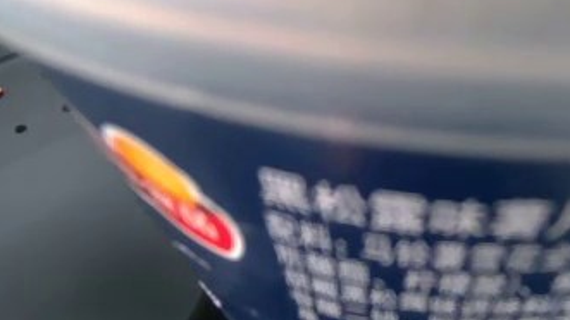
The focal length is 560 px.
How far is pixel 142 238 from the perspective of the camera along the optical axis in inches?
10.64

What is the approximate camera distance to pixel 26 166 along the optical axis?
11.64 inches

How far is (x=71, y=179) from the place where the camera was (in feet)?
0.954

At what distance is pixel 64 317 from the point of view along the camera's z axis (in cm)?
24.7

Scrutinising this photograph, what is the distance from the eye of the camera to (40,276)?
0.260m

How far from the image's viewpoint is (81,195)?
28.6 cm

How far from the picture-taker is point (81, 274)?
0.259 m

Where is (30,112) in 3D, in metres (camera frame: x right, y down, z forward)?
(-0.123, -0.022, 0.295)

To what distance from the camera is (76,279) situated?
0.258m

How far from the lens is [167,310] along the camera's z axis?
0.808ft
